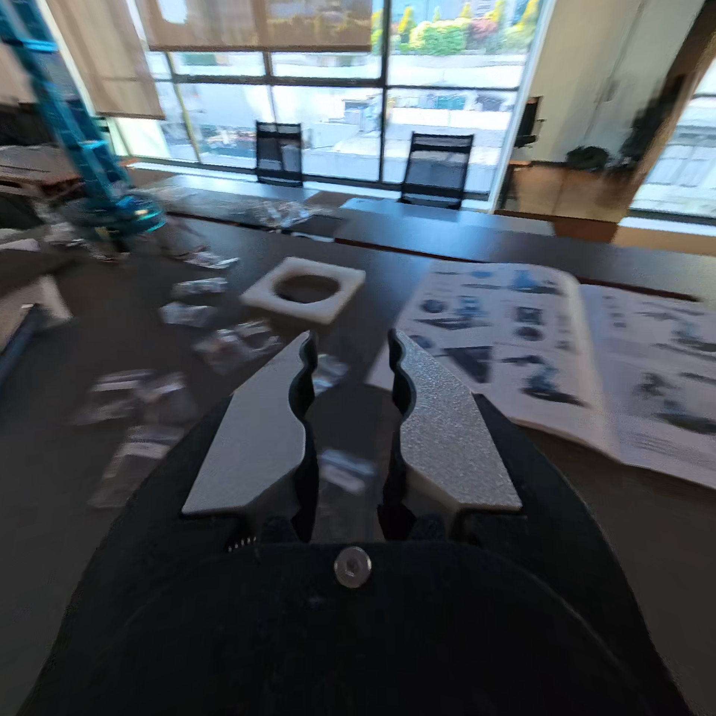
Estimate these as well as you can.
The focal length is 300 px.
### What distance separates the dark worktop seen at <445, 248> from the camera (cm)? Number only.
50.9

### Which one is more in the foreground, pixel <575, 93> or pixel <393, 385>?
pixel <393, 385>

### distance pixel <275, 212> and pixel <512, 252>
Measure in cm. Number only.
45.3

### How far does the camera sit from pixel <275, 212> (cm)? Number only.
60.8

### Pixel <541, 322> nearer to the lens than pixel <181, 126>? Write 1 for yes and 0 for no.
1

